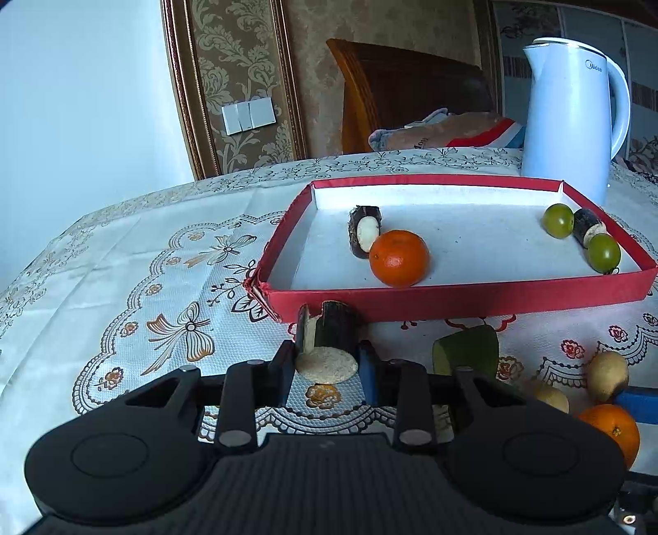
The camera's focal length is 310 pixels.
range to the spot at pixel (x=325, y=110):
107.3 centimetres
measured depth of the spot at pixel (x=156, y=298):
24.4 centimetres
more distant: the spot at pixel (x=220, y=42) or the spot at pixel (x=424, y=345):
the spot at pixel (x=220, y=42)
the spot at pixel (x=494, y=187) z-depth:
30.4 centimetres
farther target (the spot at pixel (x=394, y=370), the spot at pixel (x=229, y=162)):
the spot at pixel (x=229, y=162)
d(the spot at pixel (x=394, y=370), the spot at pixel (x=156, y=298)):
22.5 centimetres
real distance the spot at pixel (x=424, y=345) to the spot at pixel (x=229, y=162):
83.4 centimetres
